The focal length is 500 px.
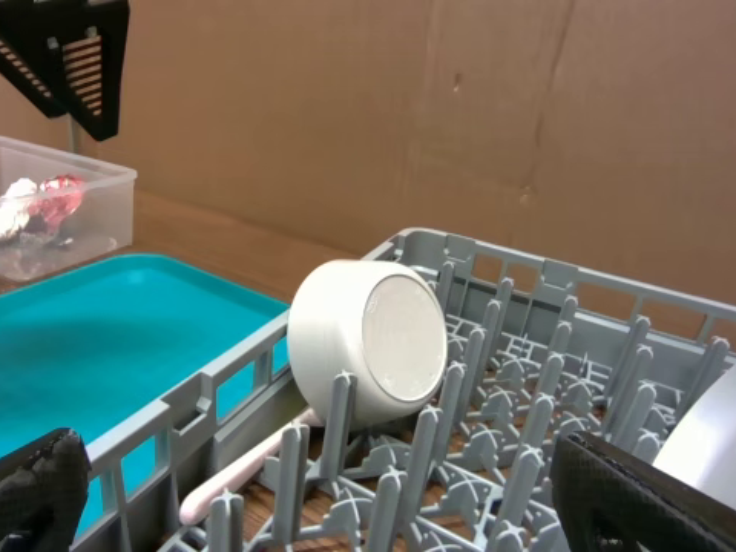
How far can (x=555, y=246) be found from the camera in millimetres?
591

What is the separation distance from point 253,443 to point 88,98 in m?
0.225

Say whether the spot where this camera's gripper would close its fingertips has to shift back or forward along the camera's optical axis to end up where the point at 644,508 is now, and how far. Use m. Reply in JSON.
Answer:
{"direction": "back", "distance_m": 0.021}

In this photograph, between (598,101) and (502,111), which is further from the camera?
(502,111)

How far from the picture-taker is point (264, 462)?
0.298 m

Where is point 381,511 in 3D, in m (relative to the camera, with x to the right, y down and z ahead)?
(0.005, 0.106, 0.226)

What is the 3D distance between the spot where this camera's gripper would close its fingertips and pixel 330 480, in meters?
0.238

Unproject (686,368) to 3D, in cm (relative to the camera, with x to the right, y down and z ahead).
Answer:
(26.9, 7.9, 45.0)

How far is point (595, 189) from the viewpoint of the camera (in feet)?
1.818

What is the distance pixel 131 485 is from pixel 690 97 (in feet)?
1.883

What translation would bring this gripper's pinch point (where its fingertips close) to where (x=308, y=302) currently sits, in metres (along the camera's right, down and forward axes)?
(-0.028, -0.018, 0.216)

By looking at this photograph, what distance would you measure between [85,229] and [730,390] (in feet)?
1.977

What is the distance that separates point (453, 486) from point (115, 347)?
306mm

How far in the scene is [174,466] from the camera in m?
0.242

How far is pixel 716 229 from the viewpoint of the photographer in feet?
1.703

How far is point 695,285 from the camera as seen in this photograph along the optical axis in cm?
54.3

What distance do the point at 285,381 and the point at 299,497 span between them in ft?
0.269

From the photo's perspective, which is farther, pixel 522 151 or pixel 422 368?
pixel 522 151

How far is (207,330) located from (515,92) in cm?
41.3

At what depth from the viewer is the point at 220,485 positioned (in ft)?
0.875

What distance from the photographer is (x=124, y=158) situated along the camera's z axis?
89.9 cm

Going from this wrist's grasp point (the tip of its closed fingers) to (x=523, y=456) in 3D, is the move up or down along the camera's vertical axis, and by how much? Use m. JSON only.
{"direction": "down", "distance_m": 0.053}

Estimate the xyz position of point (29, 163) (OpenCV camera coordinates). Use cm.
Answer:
(-49.0, -16.4, 67.1)

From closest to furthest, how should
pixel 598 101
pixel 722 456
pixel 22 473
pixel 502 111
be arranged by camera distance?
pixel 22 473 → pixel 722 456 → pixel 598 101 → pixel 502 111

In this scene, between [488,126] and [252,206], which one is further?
[252,206]

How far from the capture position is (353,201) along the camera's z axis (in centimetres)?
69.2

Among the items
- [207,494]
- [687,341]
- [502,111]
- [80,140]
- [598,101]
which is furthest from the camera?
[80,140]
